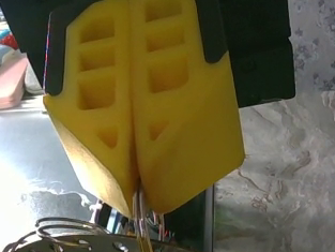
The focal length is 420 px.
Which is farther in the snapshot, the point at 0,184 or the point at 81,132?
the point at 0,184

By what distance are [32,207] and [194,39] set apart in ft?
1.647

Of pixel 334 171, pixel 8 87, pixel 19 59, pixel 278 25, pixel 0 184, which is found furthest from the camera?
pixel 19 59

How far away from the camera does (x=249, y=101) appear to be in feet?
0.553

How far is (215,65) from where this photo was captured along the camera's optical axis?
10.3cm

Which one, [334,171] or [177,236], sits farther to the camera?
[334,171]

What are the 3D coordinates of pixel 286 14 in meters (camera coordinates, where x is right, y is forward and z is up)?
(0.043, 0.155, 0.040)

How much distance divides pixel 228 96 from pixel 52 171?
0.545 meters

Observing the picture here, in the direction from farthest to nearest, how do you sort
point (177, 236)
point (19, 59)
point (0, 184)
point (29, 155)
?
point (19, 59) → point (29, 155) → point (0, 184) → point (177, 236)

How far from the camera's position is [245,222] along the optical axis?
0.494 meters

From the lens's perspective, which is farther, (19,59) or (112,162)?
(19,59)

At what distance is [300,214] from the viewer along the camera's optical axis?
493 mm

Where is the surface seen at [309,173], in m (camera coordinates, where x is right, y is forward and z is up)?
(0.178, 0.544, -0.059)

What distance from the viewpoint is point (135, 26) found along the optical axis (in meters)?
0.116

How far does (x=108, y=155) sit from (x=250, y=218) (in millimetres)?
429

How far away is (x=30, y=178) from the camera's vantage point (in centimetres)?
60.4

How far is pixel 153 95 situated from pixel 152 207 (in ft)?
0.088

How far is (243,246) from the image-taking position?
1.533ft

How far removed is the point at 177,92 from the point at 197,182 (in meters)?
0.023

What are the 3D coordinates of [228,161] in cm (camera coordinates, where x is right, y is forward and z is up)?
(1.6, 11.1, -0.9)

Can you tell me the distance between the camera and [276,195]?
0.521 metres

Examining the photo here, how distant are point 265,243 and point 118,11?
0.401 metres

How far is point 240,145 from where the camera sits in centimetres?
11.2
